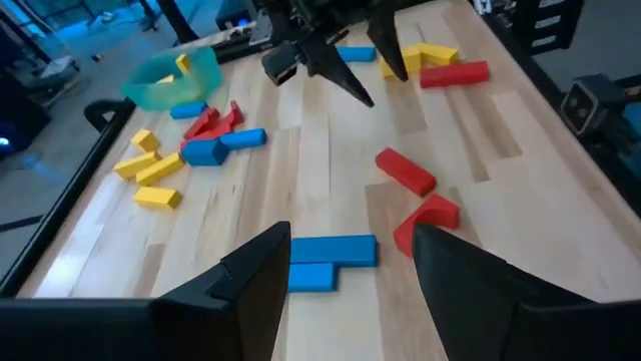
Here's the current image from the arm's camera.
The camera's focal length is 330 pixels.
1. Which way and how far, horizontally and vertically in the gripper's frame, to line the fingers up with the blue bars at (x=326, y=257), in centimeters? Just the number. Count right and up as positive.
[-0.8, -12.4]
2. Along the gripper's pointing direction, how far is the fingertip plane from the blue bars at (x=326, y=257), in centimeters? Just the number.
18.3
